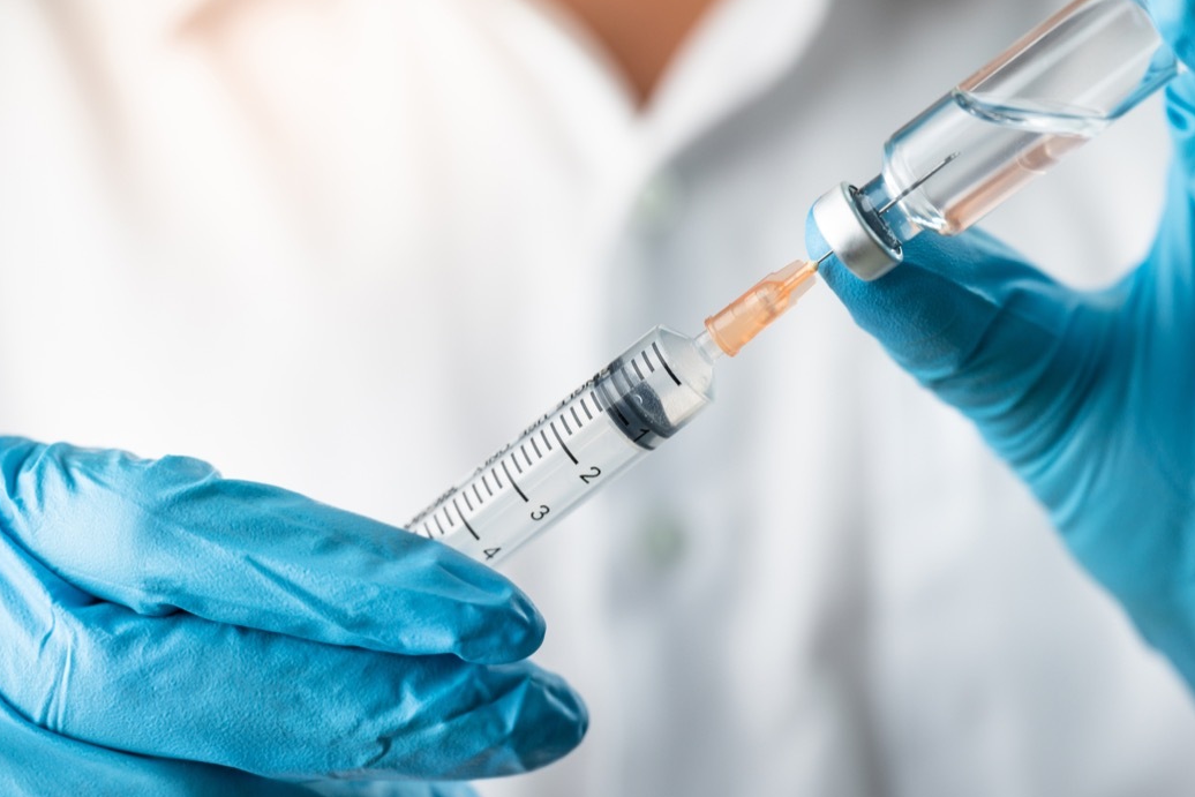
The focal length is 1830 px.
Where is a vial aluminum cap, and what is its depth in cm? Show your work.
Pixel: (854, 234)
Endpoints: (823, 194), (886, 271)
Apparent size = sqrt((886 - 823)^2 + (271 - 194)^2) = 99 px
Physical size: about 1.3 cm
Distance from the camera = focal length * physical size / apparent size = 1830 * 1.3 / 99 = 24.0 cm
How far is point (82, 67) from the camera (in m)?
0.36
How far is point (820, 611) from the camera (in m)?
0.35
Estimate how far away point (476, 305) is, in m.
0.36
